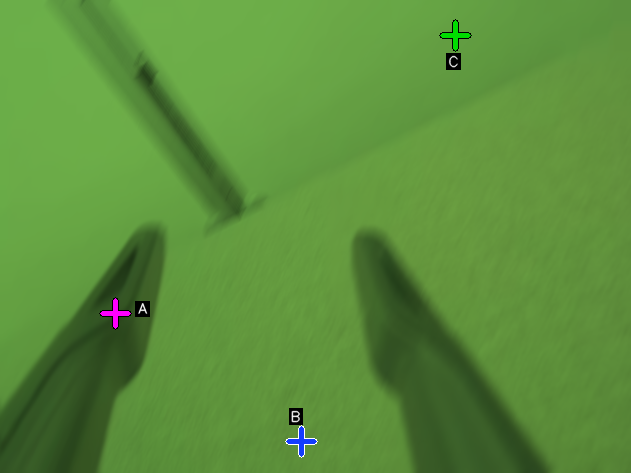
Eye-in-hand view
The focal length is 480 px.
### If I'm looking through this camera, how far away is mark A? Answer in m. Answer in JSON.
{"result_m": 0.079}

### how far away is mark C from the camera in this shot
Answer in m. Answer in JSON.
{"result_m": 0.623}

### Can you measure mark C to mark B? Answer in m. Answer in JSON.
{"result_m": 0.565}

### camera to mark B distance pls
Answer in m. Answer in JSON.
{"result_m": 0.222}

